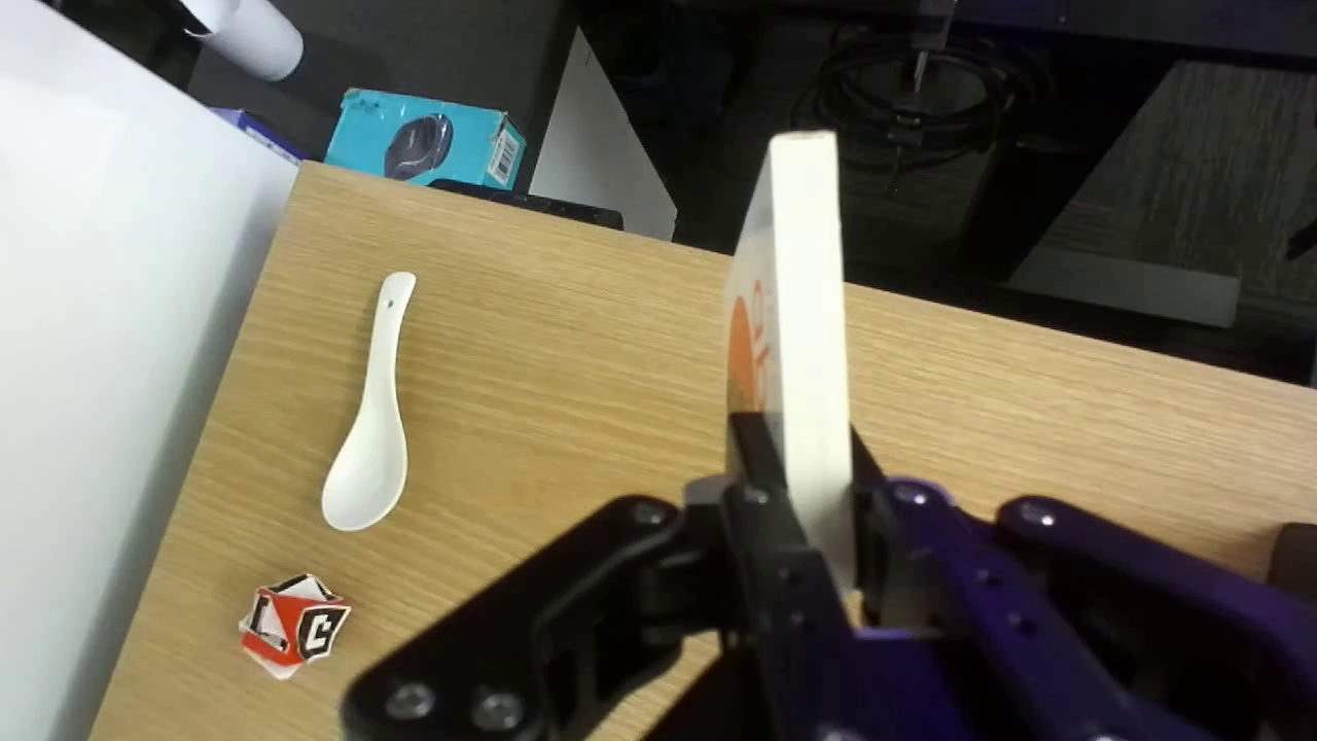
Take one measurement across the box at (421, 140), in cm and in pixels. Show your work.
Physical size ≈ 16.1 cm
Edges: (336, 125), (521, 158)
Apparent size = √((521 - 336)² + (158 - 125)²) = 188 px
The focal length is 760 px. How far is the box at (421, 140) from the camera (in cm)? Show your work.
Distance = focal length × physical size / apparent size = 760 × 16.1 / 188 = 65.1 cm
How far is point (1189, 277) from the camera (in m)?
1.005
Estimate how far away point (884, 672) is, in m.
0.087
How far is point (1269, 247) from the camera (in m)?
1.053
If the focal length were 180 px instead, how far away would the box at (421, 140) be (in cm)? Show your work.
Distance = focal length × physical size / apparent size = 180 × 16.1 / 188 = 15.4 cm
